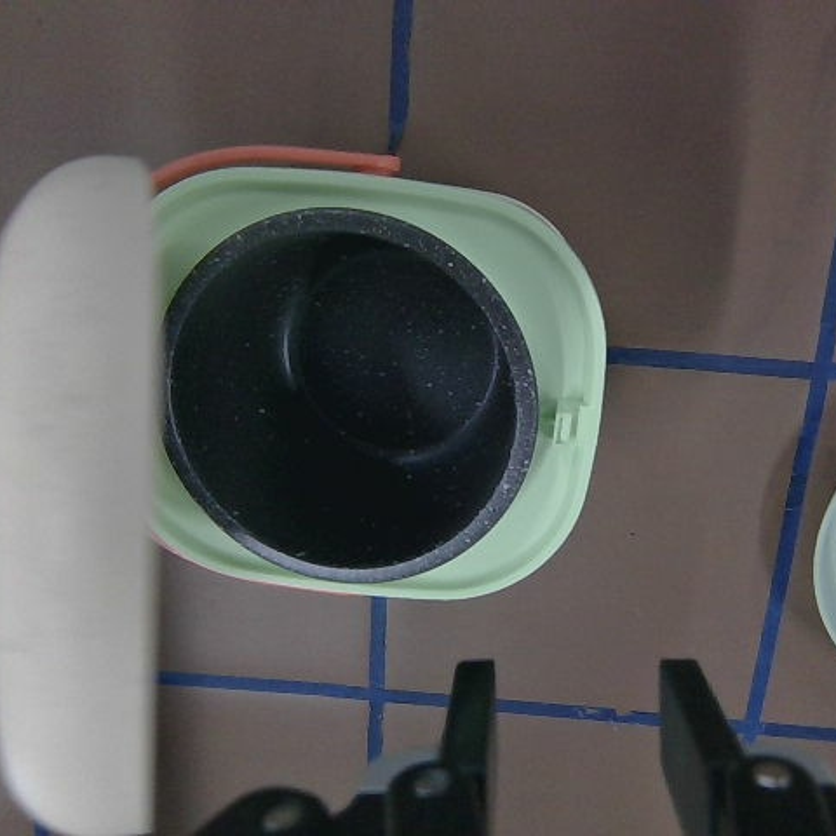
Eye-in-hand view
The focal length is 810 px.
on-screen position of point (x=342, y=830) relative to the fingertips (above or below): Below
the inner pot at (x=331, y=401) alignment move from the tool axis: Left: 0.112 metres, up: 0.042 metres
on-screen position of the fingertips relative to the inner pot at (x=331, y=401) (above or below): Below
